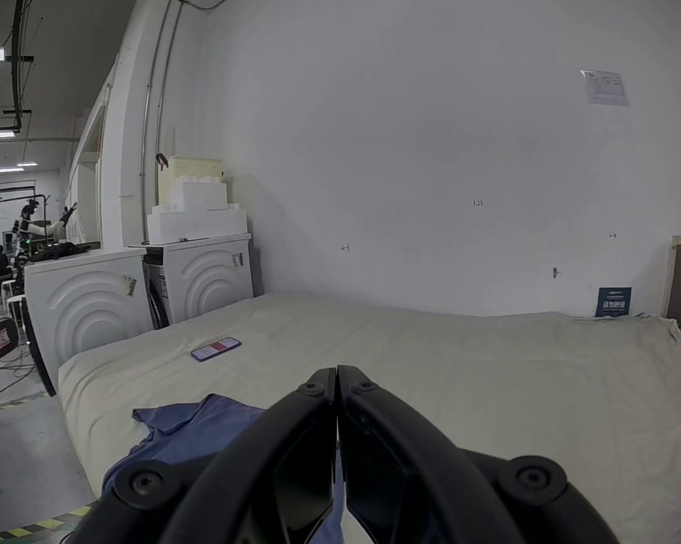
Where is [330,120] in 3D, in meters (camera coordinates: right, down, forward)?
(-0.054, -0.783, 1.270)

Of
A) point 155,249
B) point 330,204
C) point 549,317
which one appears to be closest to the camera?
point 549,317

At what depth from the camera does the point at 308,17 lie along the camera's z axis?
118.0cm

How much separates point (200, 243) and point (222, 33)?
76.72 inches

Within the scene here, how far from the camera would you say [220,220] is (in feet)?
4.67

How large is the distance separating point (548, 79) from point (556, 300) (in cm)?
94.4

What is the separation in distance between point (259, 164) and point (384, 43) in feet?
3.36

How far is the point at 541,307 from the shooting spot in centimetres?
94.3

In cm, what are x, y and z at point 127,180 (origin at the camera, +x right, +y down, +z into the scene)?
(-156.3, -63.3, 151.3)

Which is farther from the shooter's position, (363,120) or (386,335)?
(363,120)

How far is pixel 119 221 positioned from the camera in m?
1.53

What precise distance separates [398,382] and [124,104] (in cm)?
245.8

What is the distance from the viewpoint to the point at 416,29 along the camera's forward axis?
0.93 meters

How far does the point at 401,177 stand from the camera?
1156 millimetres

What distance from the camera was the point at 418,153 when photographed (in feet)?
3.58

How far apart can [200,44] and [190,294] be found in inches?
92.73

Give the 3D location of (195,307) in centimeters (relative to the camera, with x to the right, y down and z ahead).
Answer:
(-73.1, 19.0, 124.9)

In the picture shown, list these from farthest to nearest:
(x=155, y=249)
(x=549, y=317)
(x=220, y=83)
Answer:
(x=220, y=83), (x=155, y=249), (x=549, y=317)

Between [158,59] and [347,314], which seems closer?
[347,314]

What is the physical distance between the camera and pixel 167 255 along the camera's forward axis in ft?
3.60

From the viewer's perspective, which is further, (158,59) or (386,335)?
(158,59)

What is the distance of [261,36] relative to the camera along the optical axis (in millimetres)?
1384

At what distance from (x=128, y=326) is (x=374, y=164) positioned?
52.75 inches
